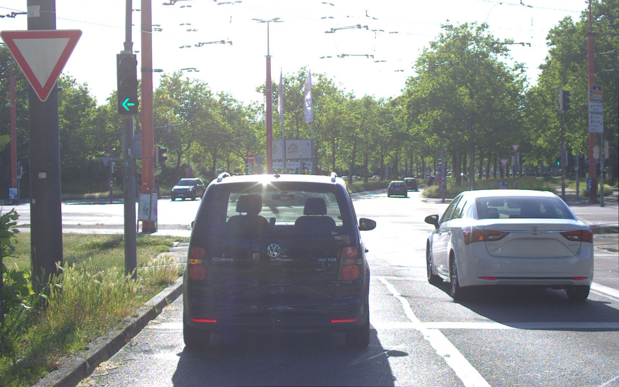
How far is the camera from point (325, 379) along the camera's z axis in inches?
350

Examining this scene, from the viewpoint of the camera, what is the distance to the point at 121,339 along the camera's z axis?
9.92 m

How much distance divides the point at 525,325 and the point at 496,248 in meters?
1.26

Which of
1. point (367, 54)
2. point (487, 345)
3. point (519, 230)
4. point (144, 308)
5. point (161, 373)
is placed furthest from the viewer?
point (367, 54)

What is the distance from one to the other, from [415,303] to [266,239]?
3.91 metres

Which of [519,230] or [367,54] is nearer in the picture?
[519,230]

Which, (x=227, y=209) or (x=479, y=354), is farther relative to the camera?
(x=227, y=209)

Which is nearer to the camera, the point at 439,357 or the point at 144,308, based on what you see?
the point at 439,357

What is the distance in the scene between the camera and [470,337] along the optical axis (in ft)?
36.4

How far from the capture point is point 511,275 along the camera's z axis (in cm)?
1332

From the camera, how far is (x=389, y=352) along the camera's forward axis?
10.2 meters

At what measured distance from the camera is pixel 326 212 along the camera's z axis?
36.9 ft

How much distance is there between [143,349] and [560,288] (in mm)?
5494

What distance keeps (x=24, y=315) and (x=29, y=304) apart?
20.5 inches

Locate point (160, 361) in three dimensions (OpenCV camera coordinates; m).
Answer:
(-1.28, 1.49, 9.62)

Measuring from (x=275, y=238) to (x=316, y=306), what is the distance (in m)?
0.66

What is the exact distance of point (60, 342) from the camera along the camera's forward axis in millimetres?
9433

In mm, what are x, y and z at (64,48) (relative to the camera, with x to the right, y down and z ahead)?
(-2498, -1447, 11385)

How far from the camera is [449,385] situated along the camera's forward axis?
8.40 metres

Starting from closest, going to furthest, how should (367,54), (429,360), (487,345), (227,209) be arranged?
(429,360) < (487,345) < (227,209) < (367,54)

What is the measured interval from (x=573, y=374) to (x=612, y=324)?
3678 mm

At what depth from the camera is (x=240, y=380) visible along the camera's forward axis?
8714 mm

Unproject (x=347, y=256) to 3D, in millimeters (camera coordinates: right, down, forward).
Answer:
(337, 566, 9404)
